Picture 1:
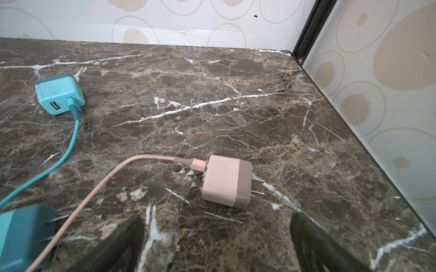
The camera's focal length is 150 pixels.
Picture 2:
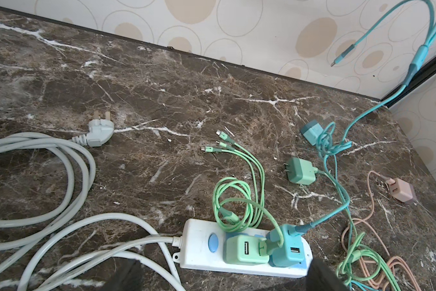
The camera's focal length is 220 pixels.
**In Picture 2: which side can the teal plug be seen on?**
right

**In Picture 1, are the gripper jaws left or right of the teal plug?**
right

